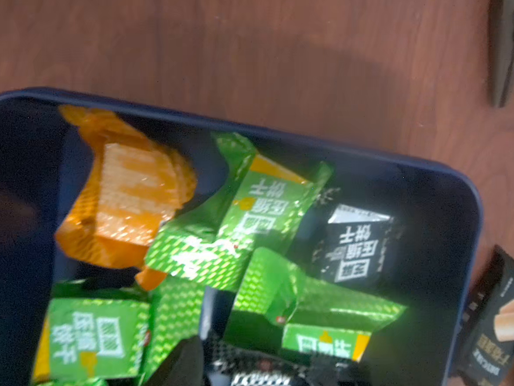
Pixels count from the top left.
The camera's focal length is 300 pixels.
**Would shifting the orange packet located at (141, 180) a little to the right in the picture bring it closer to the black packet located at (483, 362) there?**
Yes

**Going sideways from the left border of the picture to the orange packet located at (141, 180), would the path cross the black packet located at (483, 362)'s horizontal position?**
No

**If a horizontal line swept up the image from its bottom edge, which would it touch first, the orange packet located at (141, 180) or the black packet located at (483, 362)?**
The black packet

**If the items were numbered upward starting from the bottom of the picture, which of the black packet located at (483, 362) or the orange packet located at (141, 180) gets the larger number?**
The orange packet

